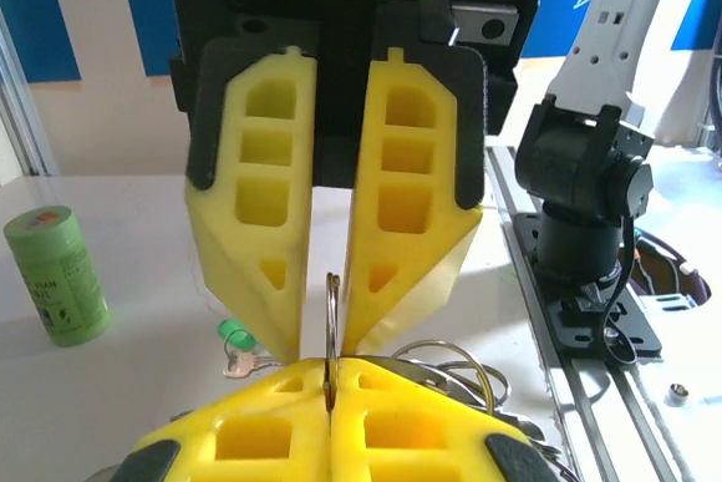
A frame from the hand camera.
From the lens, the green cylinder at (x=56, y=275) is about 37 centimeters away.
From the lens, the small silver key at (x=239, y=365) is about 37 centimeters away.
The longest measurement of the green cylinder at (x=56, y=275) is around 12 centimeters.
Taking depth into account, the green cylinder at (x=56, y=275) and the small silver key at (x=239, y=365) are 16 centimeters apart.
